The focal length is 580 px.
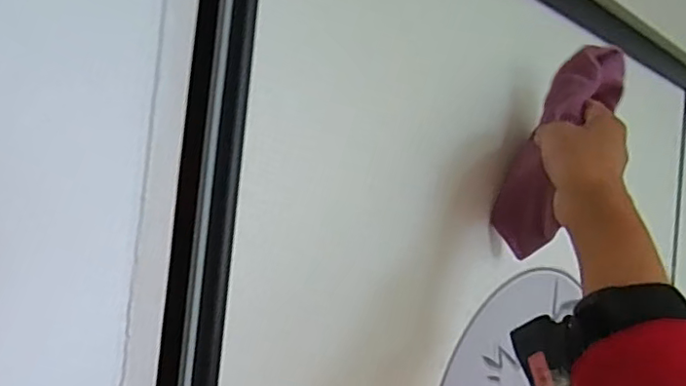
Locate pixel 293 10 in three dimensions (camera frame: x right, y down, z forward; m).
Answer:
(-0.040, -0.149, 0.473)

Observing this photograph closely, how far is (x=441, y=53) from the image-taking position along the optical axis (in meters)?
0.480

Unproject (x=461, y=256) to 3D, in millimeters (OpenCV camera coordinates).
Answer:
(96, 52, 470)

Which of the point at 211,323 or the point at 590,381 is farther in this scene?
the point at 211,323

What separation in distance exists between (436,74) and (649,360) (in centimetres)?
27.9

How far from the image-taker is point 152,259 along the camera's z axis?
29.8cm

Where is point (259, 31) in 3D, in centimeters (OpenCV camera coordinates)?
(-6.7, -12.9, 46.6)

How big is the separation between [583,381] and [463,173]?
212mm

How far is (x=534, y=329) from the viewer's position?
0.353 metres

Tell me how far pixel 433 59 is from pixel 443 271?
0.569 feet

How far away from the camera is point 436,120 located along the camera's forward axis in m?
0.473

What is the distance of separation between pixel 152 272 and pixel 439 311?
24.2cm

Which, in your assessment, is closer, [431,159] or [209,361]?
[209,361]

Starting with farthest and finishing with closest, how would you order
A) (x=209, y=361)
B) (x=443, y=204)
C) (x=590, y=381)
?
(x=443, y=204), (x=209, y=361), (x=590, y=381)

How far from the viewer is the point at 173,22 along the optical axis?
0.985 ft

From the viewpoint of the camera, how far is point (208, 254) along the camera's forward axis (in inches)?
13.14

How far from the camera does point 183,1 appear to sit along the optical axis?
30.2 centimetres

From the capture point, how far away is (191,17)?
0.305 meters

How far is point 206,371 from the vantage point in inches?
12.94

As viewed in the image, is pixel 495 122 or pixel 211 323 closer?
pixel 211 323

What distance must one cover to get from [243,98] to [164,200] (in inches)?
2.93

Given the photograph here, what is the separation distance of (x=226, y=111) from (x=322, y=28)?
0.174 meters

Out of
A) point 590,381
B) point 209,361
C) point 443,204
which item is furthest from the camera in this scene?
point 443,204
